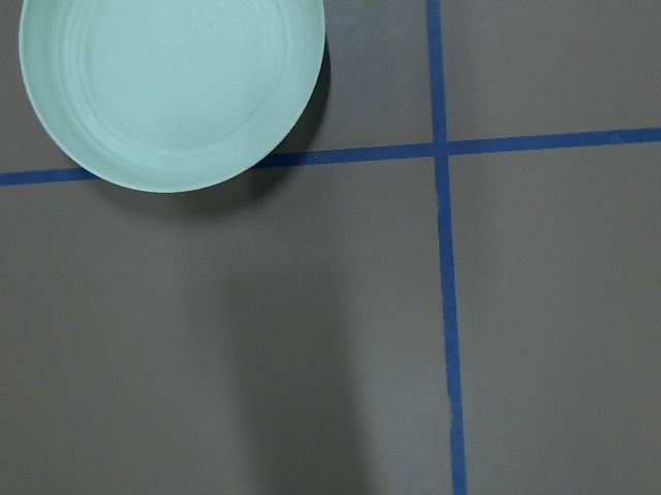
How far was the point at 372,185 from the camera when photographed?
355 millimetres

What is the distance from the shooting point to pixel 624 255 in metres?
0.339

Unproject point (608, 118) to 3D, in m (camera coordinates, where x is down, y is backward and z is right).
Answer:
(-0.091, -0.339, 0.198)

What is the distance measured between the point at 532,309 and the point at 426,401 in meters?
0.103

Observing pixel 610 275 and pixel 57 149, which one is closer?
pixel 610 275

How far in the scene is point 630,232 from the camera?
1.110 ft

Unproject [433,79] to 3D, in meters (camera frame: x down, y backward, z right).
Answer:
(-0.122, -0.351, 0.075)

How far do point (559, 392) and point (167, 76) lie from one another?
373mm

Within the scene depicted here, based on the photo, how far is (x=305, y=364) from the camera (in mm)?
362

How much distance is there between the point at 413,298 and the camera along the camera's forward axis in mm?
353

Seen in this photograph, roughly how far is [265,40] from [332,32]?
0.164ft

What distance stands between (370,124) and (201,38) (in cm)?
14.4

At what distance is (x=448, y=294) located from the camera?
1.151 ft

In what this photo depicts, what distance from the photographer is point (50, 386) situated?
0.382 meters

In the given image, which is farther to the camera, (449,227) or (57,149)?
(57,149)

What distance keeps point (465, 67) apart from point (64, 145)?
29.5 cm

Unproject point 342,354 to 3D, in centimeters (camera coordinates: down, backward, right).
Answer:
(8.2, -35.9, 0.9)

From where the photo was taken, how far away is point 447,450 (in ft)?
1.154

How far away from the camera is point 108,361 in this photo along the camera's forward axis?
0.377 m

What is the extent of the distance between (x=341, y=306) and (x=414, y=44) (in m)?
0.202
